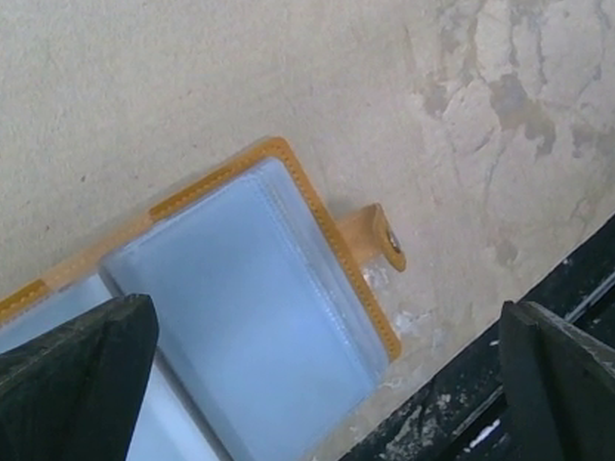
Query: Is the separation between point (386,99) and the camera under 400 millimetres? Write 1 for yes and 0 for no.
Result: 1
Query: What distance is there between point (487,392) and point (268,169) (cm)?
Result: approx. 15.1 centimetres
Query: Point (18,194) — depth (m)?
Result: approx. 0.210 metres
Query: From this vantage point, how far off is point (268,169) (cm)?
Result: approx. 22.9 centimetres
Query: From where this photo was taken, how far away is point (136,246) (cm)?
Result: approx. 20.8 centimetres
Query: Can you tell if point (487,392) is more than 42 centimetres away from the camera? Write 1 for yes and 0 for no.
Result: 0
